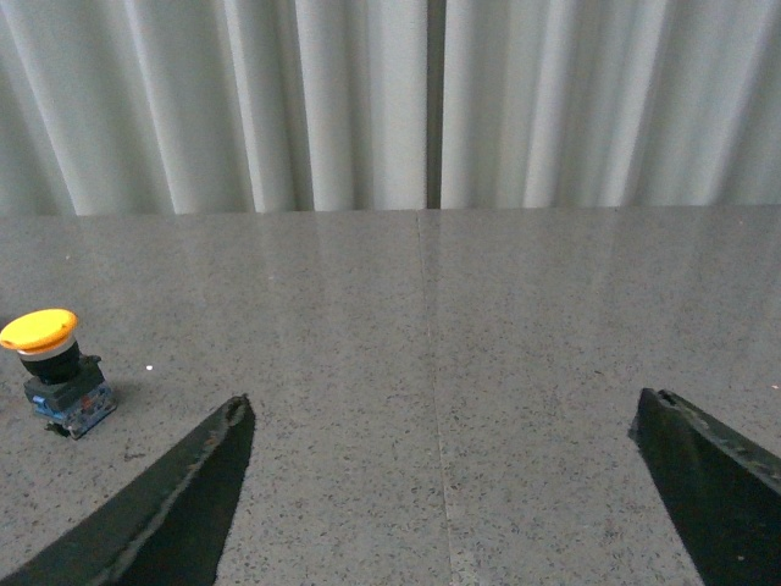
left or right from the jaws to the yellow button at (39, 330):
left
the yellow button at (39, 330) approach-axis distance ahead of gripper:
6.1 inches
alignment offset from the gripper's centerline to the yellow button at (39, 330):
left: 8.3 inches; down: 3.4 inches
